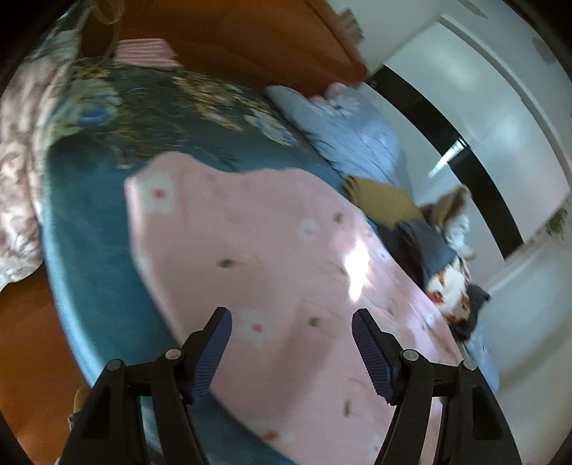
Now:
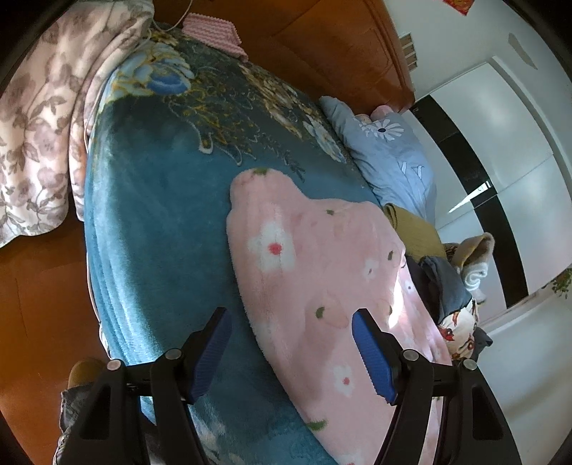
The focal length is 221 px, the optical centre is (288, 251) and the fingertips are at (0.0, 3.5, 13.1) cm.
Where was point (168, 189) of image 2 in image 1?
[92, 207]
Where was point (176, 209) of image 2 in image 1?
[97, 222]
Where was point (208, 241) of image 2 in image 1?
[123, 243]
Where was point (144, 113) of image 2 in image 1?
[71, 149]
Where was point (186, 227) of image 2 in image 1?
[106, 235]
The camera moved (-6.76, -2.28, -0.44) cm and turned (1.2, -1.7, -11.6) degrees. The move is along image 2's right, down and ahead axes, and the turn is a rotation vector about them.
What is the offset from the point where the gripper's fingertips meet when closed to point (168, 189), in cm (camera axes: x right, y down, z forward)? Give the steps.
Match in image 1: (92, 207)
Lens distortion: too large to triangulate
Depth by eye: about 14.0 cm
Right of the camera: about -8.8 cm
Down from the camera: about -4.6 cm
From the fingertips = (right, down, depth) - fingertips = (-8.8, -4.6, 14.0) - (0.0, 3.5, 13.1) = (-8.8, -8.1, 0.9) cm
Would the fingertips close on that exact spot? no
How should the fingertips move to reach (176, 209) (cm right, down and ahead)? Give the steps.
Match in image 1: (97, 222)
Lens distortion: too large to triangulate
Depth by eye: about 13.9 cm
Right of the camera: about -8.0 cm
Down from the camera: about -3.0 cm
From the fingertips = (right, down, depth) - fingertips = (-8.0, -3.0, 13.9) - (0.0, 3.5, 13.1) = (-8.0, -6.5, 0.8) cm
Would the fingertips close on that exact spot? no
